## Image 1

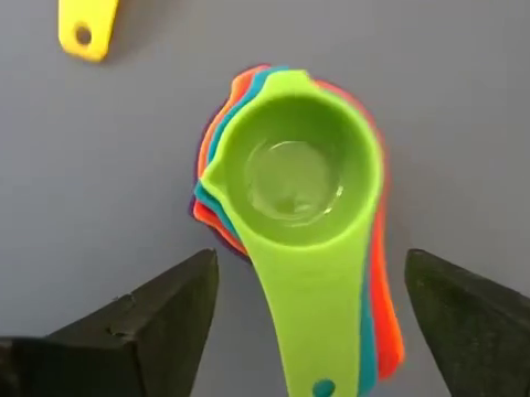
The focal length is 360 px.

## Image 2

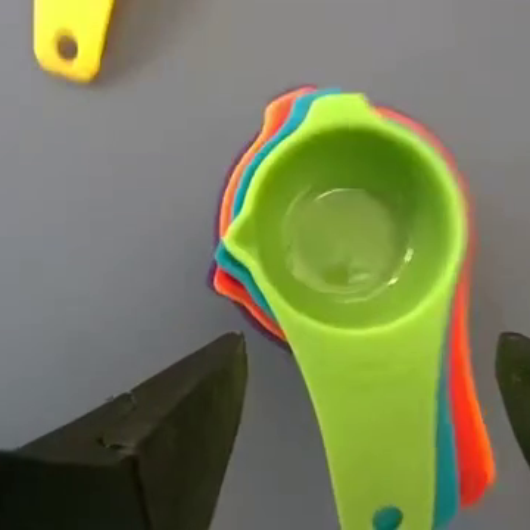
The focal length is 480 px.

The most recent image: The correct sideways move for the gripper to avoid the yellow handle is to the right.
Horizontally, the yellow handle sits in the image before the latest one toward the left.
